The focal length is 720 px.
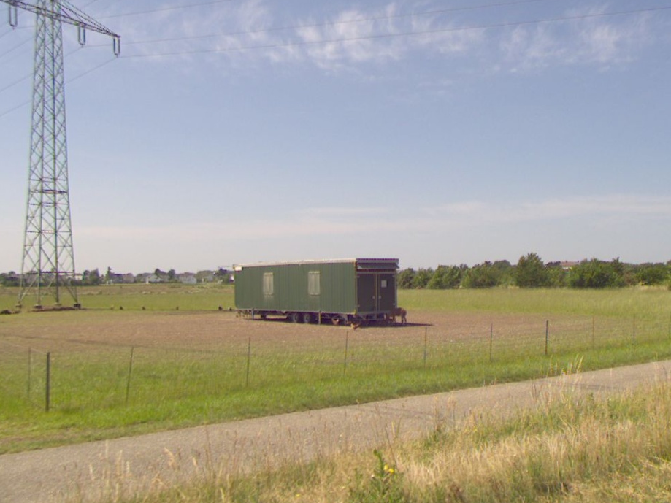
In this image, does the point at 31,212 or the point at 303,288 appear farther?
the point at 31,212

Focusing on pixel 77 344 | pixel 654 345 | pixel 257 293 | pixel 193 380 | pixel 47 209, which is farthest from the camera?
pixel 47 209

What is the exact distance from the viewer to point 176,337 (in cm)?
2997

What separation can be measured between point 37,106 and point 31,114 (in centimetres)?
101

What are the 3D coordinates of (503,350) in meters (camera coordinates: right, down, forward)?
(5.25, 3.00, 22.46)

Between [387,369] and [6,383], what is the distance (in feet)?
27.7

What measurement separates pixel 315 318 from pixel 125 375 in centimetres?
2459

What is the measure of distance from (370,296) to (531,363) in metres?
19.4

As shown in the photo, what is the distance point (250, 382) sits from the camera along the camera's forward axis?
15404mm

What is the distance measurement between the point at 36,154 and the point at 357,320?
3685cm

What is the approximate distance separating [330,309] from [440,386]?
23.7 meters

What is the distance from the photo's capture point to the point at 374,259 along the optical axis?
37.5m

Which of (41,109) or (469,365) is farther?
(41,109)

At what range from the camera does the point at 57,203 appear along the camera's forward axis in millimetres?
60488

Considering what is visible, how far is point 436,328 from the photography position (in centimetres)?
3551

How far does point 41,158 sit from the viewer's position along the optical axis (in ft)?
202

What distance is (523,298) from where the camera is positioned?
58.1 metres

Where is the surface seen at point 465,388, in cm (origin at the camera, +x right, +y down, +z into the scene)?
(276, 279, 1526)

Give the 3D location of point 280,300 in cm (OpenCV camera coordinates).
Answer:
(-317, 275, 4231)

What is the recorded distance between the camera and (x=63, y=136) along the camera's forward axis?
61235mm

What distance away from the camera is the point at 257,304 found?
145 feet

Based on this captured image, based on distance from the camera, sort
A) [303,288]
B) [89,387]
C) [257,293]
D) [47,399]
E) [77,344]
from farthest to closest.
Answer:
[257,293] → [303,288] → [77,344] → [89,387] → [47,399]

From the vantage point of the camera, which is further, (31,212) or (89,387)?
(31,212)
